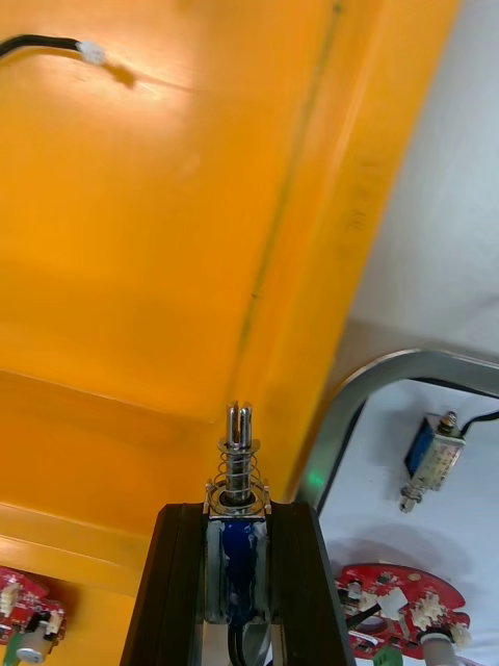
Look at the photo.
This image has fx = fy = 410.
Pixel x=366, y=267 further away than pixel x=364, y=522?
A. No
B. Yes
A.

depth check: pixel x=441, y=598 vs pixel x=435, y=286, which is farther
A. pixel x=441, y=598
B. pixel x=435, y=286
A.

Give me the range from the camera to pixel x=281, y=214.
A. 23.1 cm
B. 11.1 cm
C. 33.3 cm
D. 16.1 cm
D.

